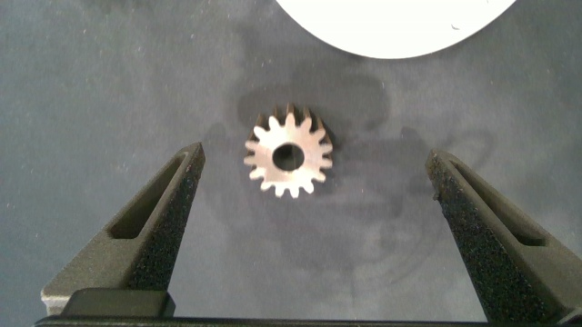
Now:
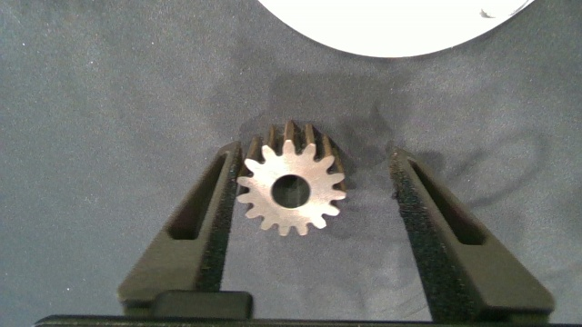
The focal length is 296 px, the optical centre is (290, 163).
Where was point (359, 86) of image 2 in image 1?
[357, 81]
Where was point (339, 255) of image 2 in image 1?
[334, 227]
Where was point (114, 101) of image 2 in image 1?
[153, 82]
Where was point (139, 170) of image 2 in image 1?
[168, 143]
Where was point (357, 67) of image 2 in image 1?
[356, 65]
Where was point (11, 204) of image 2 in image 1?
[51, 170]
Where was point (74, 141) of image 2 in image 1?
[114, 115]
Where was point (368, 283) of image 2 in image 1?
[357, 253]
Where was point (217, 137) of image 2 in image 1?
[238, 118]
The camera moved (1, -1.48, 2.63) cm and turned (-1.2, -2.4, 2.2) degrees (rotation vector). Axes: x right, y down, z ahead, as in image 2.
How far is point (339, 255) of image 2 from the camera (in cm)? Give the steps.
Match in image 1: (334, 227)
Lens distortion: small
Corrected for the turn = (334, 227) rotated by (1.2, 2.4, -2.2) degrees = (349, 219)
Shift in y = 219 − 255 = -36 px
Pixels from centre = 219 − 163 = 56 px
Depth = (focal length × move down − pixels from centre × move ahead) ÷ shift = (296 × (-1.48) − 56 × 2.63) ÷ (-36) = (-438.08 − 147.28) ÷ (-36) = -585.36 ÷ (-36) = 16.3 cm
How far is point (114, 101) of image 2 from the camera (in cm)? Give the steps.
Match in image 1: (153, 82)
Lens distortion: small
Corrected for the turn = (153, 82) rotated by (1.2, 2.4, -2.2) degrees = (164, 82)
Shift in x = 164 − 114 = 50 px
Pixels from centre = 164 − 290 = -126 px
Depth = (focal length × move right − pixels from centre × move ahead) ÷ shift = (296 × 1 − (-126) × 2.63) ÷ 50 = (296 − (-331.38)) ÷ 50 = 627.38 ÷ 50 = 12.5 cm
